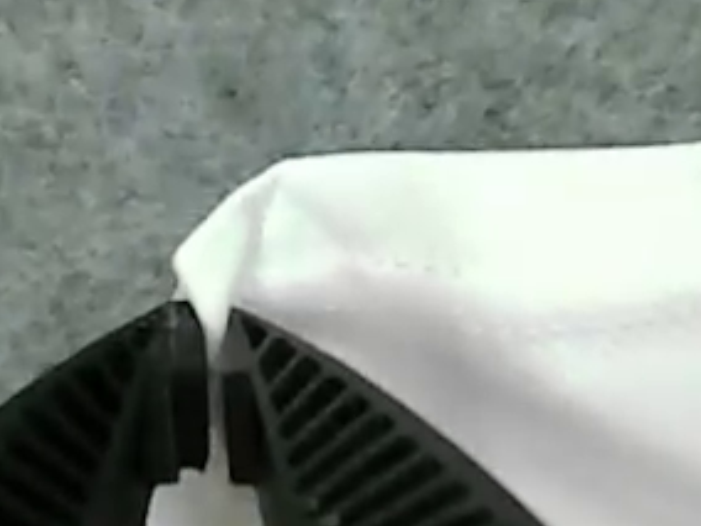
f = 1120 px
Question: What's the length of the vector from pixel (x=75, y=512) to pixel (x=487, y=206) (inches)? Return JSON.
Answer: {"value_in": 2.0}

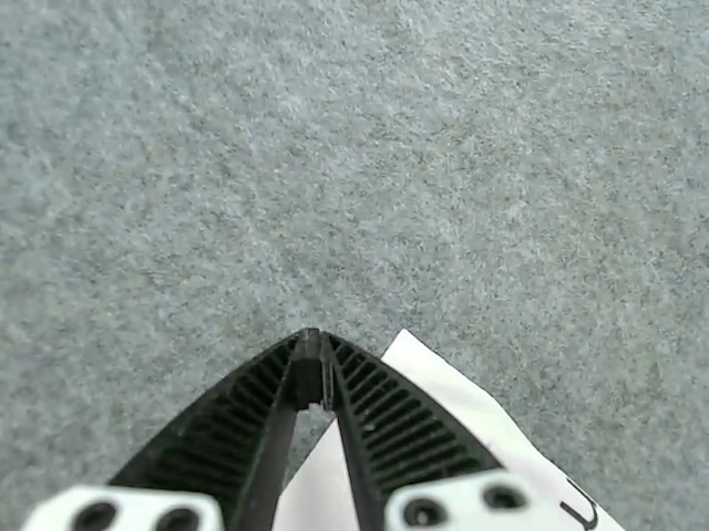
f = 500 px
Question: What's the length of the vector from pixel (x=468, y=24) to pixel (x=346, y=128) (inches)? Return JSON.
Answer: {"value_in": 2.8}

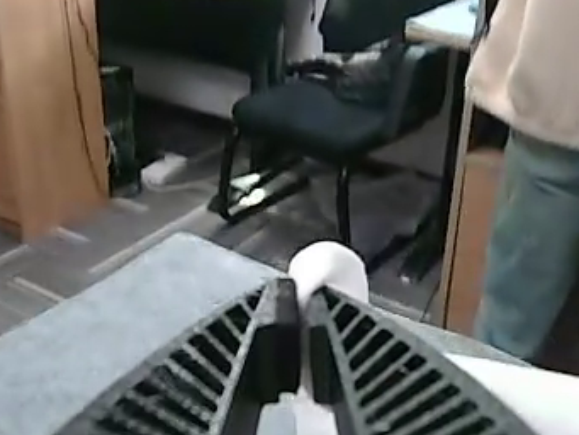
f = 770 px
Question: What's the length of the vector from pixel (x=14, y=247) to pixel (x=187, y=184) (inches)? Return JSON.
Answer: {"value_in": 22.9}

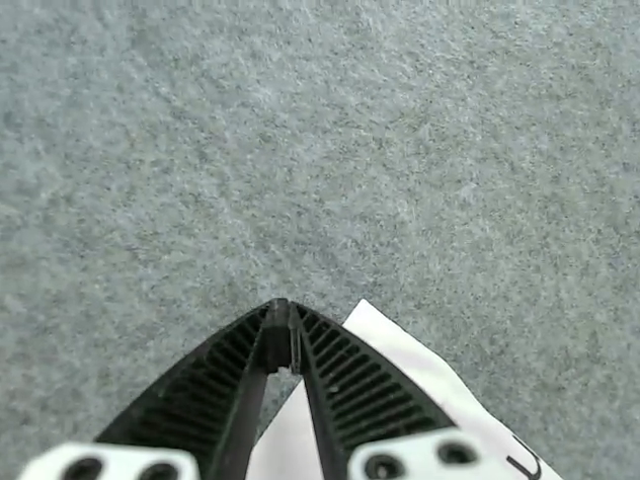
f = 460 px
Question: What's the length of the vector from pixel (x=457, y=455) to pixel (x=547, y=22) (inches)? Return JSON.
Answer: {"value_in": 8.6}

